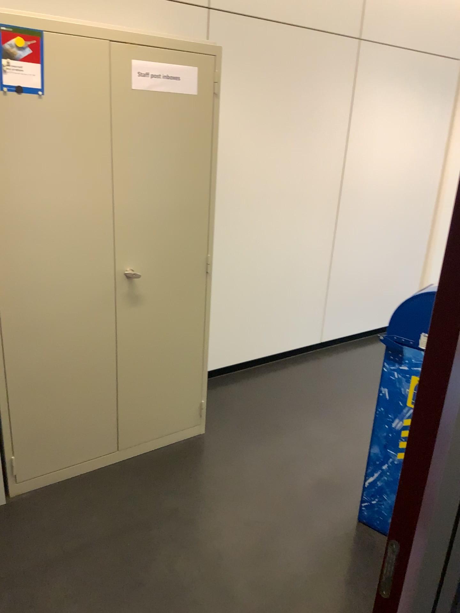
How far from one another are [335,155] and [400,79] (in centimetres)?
73

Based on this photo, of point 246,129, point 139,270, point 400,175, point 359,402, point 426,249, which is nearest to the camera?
point 139,270

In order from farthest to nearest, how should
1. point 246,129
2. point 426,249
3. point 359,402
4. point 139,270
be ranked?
point 426,249 → point 359,402 → point 246,129 → point 139,270

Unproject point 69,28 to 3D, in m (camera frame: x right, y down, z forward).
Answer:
(-0.56, -0.96, 1.80)

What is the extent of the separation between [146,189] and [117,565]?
4.84 feet

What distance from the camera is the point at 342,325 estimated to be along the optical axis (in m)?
3.95

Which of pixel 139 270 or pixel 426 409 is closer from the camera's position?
pixel 426 409

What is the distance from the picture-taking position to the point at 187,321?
247 cm

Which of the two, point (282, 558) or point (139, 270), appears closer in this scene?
point (282, 558)

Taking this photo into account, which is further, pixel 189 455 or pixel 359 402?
pixel 359 402

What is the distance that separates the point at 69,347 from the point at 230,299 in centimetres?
127

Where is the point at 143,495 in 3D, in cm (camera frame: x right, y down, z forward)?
(-38, 87, 227)

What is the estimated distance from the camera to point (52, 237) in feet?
6.51

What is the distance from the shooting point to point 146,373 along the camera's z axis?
2.43 metres

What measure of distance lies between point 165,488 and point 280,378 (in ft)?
4.30

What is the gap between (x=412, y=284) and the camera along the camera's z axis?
4301 millimetres

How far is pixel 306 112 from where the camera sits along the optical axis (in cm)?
313

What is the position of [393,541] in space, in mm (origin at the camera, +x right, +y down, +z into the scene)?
(331, 488, 1033)

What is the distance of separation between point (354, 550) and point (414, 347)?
33.6 inches

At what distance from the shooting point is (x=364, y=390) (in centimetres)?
336

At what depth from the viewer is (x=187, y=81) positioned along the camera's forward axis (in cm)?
209

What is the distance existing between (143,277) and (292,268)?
145 centimetres

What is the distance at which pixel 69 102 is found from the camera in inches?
73.6
